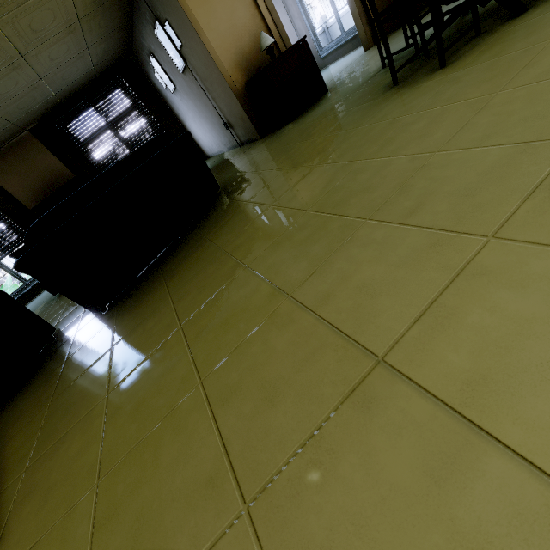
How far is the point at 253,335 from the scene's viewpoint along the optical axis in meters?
1.11

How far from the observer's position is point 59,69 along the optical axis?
5012 mm

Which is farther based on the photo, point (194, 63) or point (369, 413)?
point (194, 63)

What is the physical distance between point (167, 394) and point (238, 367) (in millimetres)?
374

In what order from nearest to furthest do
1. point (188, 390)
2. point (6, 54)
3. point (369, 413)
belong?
1. point (369, 413)
2. point (188, 390)
3. point (6, 54)

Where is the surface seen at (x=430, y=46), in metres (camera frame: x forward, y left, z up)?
(2.80, -1.59, 2.33)

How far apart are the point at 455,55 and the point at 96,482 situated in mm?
3466

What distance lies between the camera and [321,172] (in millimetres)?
2000

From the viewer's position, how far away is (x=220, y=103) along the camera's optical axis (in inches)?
198

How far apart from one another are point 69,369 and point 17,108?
6.02m

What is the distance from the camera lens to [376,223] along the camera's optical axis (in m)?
1.19

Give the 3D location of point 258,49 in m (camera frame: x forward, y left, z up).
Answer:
(4.40, 0.27, 3.61)

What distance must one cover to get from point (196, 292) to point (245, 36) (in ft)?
15.0

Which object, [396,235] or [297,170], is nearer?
[396,235]

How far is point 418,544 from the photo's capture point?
47 cm

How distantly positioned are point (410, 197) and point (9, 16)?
507cm

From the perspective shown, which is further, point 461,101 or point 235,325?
point 461,101

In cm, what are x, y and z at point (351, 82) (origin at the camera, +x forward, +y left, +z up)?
(382, -107, 267)

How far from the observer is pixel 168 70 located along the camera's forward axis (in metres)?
5.77

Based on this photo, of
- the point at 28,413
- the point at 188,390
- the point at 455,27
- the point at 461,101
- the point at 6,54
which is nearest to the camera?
the point at 188,390

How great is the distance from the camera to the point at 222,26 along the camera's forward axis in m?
4.10

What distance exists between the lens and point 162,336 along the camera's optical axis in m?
1.56

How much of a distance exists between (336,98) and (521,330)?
393 cm
